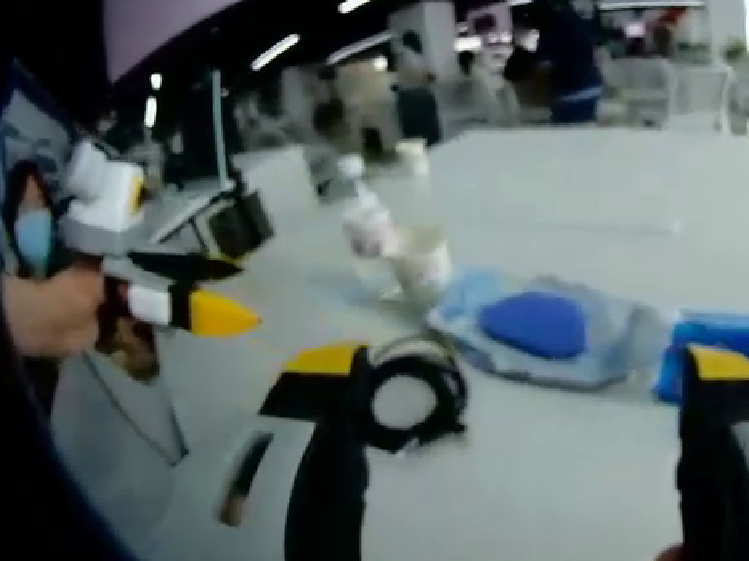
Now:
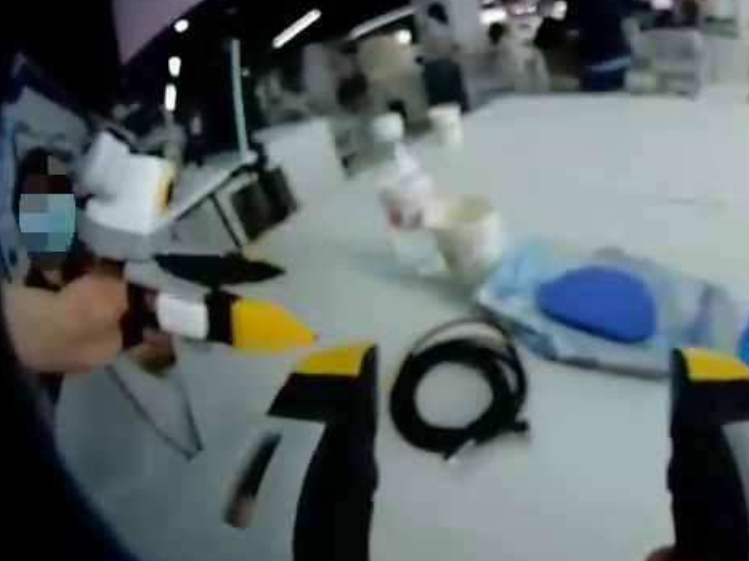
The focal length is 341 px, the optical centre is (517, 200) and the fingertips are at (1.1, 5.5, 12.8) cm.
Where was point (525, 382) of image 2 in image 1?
[465, 391]
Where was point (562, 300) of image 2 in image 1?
[501, 321]
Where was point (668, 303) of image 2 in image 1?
[598, 324]
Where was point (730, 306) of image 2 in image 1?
[657, 326]
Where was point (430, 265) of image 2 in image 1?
[389, 290]
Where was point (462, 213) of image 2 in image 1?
[415, 246]
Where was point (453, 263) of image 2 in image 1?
[407, 289]
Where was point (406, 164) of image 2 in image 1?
[367, 199]
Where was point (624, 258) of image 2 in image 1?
[560, 285]
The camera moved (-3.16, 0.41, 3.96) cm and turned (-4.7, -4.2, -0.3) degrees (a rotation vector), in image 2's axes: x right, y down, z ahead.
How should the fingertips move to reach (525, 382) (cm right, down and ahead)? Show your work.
In image 1: (465, 391)
Lens distortion: too large to triangulate
Estimated depth ~ 22.8 cm
Right of the camera ~ 0.6 cm
Down from the camera ~ 13.6 cm
Offset = (right, down, depth) - fingertips = (0.6, 13.6, 22.8) - (1.1, 5.5, 12.8) = (-0.5, 8.1, 10.0) cm
If I closed now, would that point be between the fingertips? no
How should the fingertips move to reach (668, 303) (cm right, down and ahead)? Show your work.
In image 1: (598, 324)
Lens distortion: too large to triangulate
Estimated depth ~ 26.5 cm
Right of the camera ~ 13.0 cm
Down from the camera ~ 9.0 cm
Offset = (right, down, depth) - fingertips = (13.0, 9.0, 26.5) - (1.1, 5.5, 12.8) = (11.9, 3.5, 13.7) cm
If I closed now, would that point be between the fingertips? no
